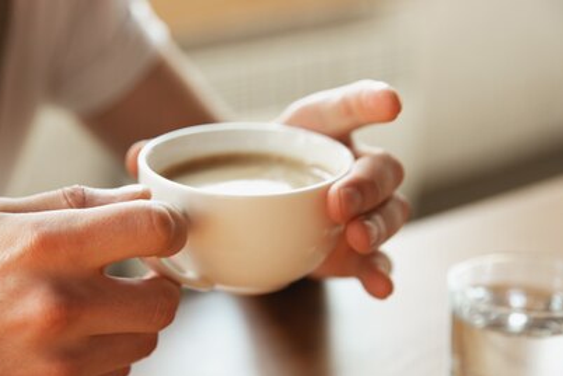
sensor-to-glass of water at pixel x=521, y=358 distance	72 centimeters
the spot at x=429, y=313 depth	86 centimeters
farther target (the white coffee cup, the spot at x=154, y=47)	the spot at x=154, y=47
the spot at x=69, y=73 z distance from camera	100 centimeters
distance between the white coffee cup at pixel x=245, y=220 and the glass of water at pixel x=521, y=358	15 centimeters
